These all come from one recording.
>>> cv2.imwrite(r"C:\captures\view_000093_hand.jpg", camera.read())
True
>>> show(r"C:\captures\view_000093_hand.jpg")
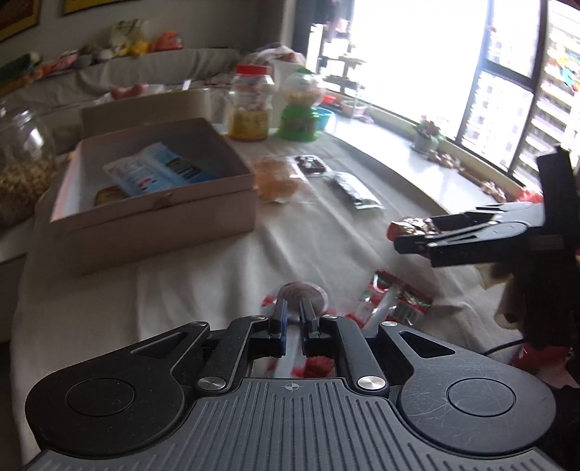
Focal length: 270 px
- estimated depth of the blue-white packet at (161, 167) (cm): 28.3
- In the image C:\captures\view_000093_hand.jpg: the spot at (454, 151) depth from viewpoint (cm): 230.7
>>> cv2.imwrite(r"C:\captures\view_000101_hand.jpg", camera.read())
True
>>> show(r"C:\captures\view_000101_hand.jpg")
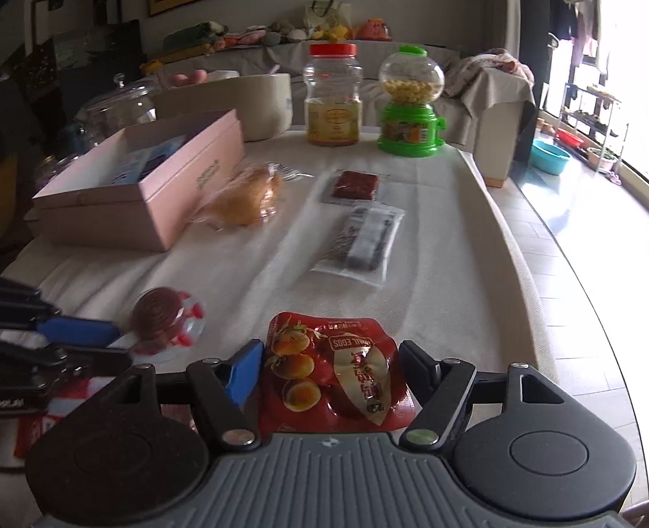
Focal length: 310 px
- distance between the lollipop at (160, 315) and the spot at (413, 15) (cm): 232.6
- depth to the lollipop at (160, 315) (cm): 16.4
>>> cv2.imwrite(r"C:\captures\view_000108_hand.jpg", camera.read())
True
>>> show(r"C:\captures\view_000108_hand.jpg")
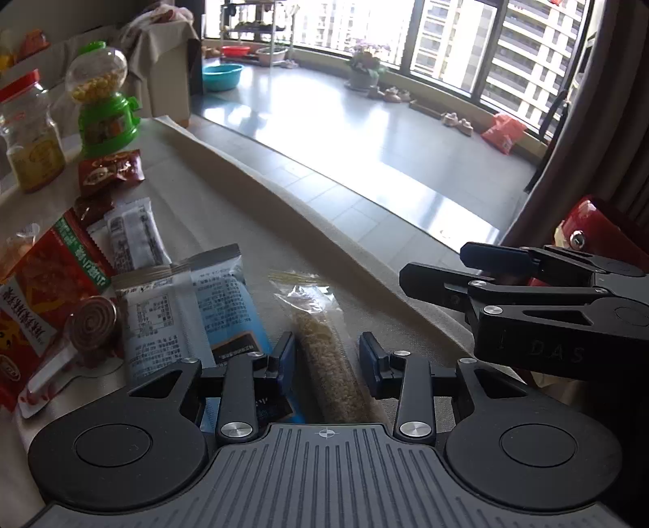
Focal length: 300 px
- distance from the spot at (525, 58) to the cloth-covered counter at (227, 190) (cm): 262.3
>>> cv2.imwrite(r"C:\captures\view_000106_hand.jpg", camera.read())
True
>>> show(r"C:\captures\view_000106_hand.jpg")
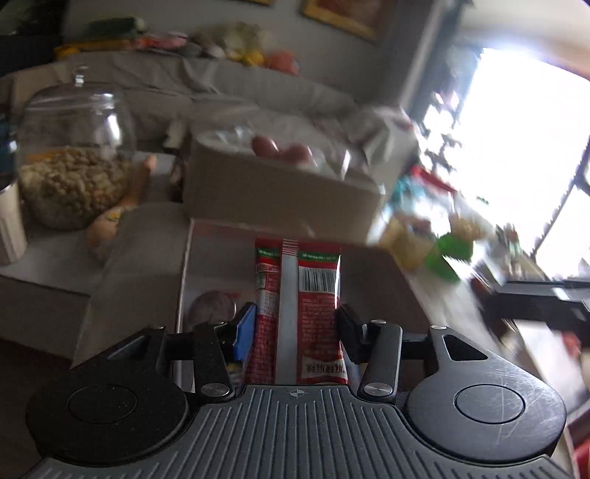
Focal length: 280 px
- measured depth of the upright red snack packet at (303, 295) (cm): 14.1
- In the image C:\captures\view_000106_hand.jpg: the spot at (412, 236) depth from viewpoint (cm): 36.5
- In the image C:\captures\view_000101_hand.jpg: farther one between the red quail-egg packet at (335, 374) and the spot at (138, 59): spot at (138, 59)
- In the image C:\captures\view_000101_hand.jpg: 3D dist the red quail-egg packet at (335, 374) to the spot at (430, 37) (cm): 230.5
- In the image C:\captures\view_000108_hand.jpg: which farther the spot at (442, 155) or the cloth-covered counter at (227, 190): spot at (442, 155)
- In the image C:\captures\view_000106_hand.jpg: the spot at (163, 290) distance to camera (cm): 22.8
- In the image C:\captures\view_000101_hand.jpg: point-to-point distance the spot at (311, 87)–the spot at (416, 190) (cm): 21.7
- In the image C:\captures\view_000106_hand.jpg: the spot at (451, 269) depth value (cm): 40.5
